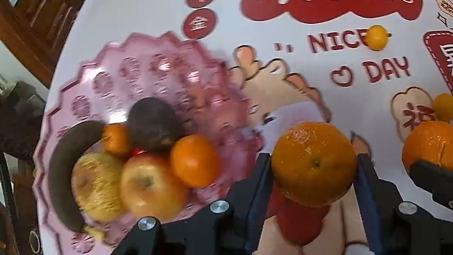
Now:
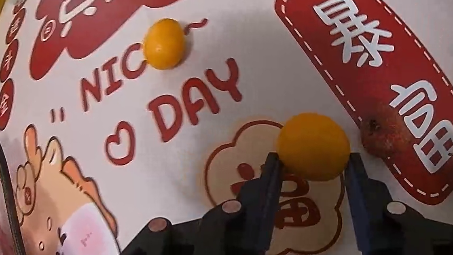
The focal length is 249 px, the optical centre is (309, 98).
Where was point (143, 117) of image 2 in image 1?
[359, 68]
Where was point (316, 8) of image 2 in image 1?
[441, 46]
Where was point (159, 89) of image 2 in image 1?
[368, 57]
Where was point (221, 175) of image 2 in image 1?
[399, 104]
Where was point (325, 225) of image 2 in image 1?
hidden
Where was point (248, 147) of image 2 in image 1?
[412, 96]
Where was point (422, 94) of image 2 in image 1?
out of view
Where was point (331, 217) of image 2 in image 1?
hidden
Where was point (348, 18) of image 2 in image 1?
out of view
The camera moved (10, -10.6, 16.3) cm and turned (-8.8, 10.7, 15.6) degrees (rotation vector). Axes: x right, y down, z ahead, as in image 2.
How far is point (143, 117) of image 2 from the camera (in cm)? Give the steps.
Match in image 1: (359, 68)
Lens distortion: too large to triangulate
Depth ≈ 14.2 cm
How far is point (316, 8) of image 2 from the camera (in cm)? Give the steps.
Match in image 1: (441, 46)
Lens distortion: too large to triangulate
Depth ≈ 19.4 cm
